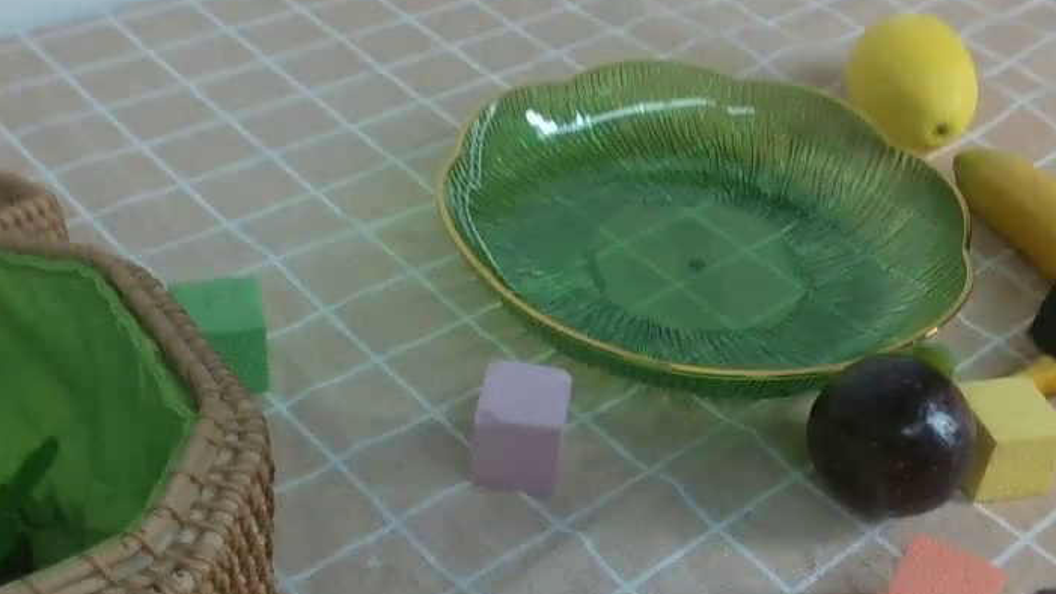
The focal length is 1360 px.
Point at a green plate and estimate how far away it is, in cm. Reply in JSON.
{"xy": [696, 222], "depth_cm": 65.8}
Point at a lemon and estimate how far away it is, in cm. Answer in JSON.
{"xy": [912, 80], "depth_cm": 70.1}
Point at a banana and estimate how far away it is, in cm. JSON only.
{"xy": [1022, 205], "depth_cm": 65.4}
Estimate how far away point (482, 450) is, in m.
0.502
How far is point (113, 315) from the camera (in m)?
0.388
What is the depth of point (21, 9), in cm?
72.3
